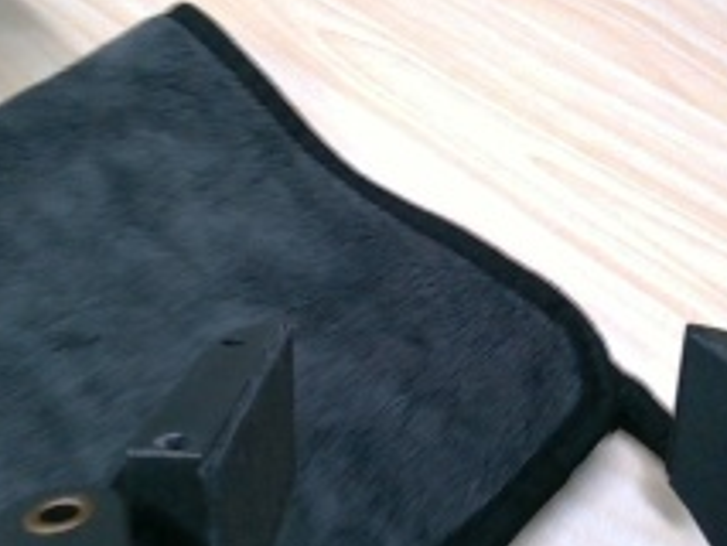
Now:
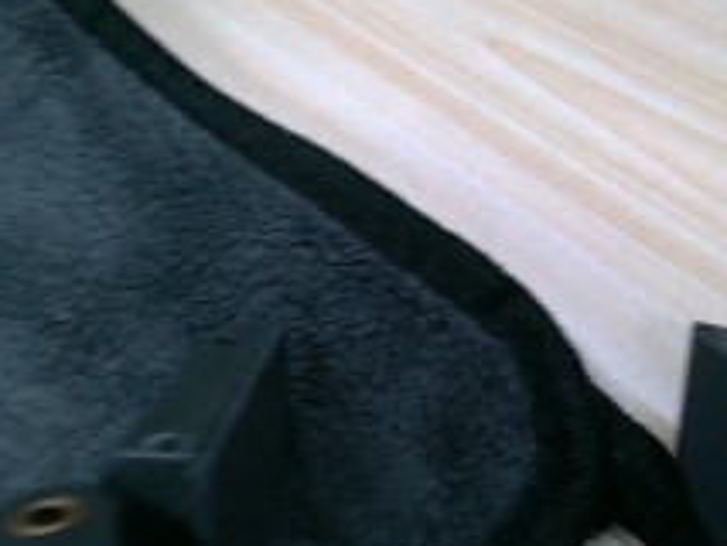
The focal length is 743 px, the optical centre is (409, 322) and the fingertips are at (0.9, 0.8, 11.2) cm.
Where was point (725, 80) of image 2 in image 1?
[678, 190]
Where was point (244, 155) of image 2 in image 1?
[400, 219]
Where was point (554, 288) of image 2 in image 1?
[584, 303]
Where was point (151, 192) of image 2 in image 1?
[346, 238]
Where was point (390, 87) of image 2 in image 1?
[475, 183]
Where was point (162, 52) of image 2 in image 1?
[337, 157]
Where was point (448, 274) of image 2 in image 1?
[529, 290]
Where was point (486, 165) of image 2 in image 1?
[537, 233]
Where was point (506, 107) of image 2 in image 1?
[546, 200]
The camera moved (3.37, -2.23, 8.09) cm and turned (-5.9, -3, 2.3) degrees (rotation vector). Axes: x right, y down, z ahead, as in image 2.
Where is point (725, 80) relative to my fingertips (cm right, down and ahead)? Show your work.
In image 1: (678, 190)
Lens distortion: small, but the point shifts too little to triangulate reliably
Depth ~ 14.2 cm
Right of the camera = (x - centre x) * depth / focal length = (725 - 409) * 14.2 / 743 = 6.0 cm
Down from the camera = (y - centre y) * depth / focal length = (80 - 322) * 14.2 / 743 = -4.6 cm
From the fingertips = (right, down, depth) - fingertips = (6.0, -4.6, 14.2) - (0.9, 0.8, 11.2) = (5.1, -5.4, 3.0) cm
Between the fingers? no
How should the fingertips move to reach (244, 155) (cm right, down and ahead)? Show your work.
In image 1: (400, 219)
Lens distortion: small
Corrected for the turn = (400, 219) rotated by (5.9, 3, -2.3) degrees = (433, 139)
Disparity in x = 433 - 244 = 189 px
Pixels from centre = 433 - 409 = 24 px
Depth = (focal length * move right - pixels from centre * move ahead) / disparity = (743 * 3.37 - 24 * 8.09) / 189 = (2503.91 - 194.16) / 189 = 2309.75 / 189 = 12.2 cm
Right of the camera = (x - centre x) * depth / focal length = (244 - 409) * 12.2 / 743 = -2.7 cm
Down from the camera = (y - centre y) * depth / focal length = (155 - 322) * 12.2 / 743 = -2.7 cm
From the fingertips = (right, down, depth) - fingertips = (-2.7, -2.7, 12.2) - (0.9, 0.8, 11.2) = (-3.6, -3.5, 1.0) cm
Between the fingers? no
